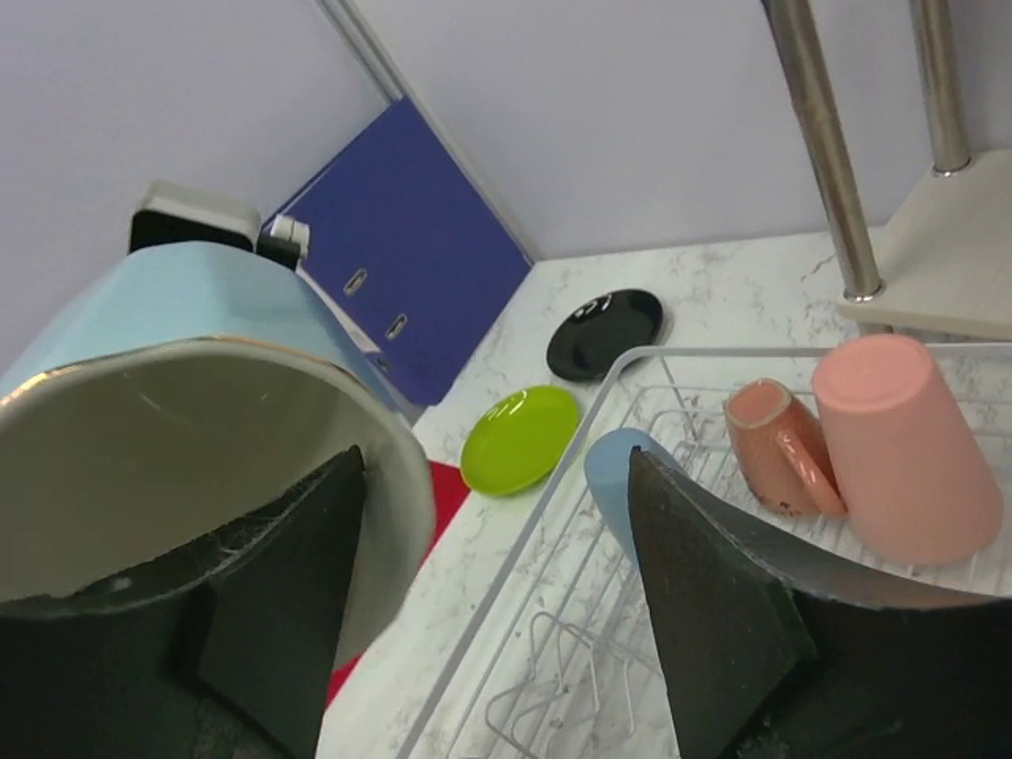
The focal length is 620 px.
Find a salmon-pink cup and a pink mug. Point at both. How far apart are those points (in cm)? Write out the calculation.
Salmon-pink cup: at (902, 453), depth ≈ 32.9 cm
Pink mug: at (780, 448), depth ≈ 40.6 cm
Gap in the image plane ≈ 3.2 cm
Depth gap = 40.6 − 32.9 = 7.7 cm
Total distance = √(gap in the image plane² + depth gap²) = √(3.2² + 7.7²) = 8.3 cm
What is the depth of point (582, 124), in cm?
74.1
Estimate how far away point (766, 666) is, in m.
0.072
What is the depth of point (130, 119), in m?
0.653
